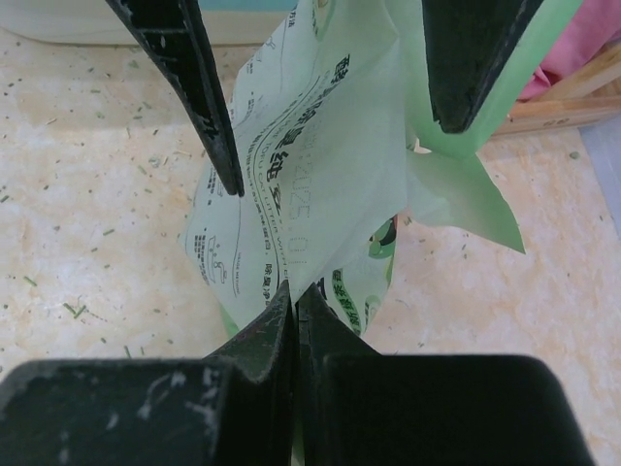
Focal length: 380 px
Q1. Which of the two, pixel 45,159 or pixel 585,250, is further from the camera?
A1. pixel 585,250

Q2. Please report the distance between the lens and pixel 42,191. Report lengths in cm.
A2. about 29.0 cm

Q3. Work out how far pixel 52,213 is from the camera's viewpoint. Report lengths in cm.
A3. about 28.9 cm

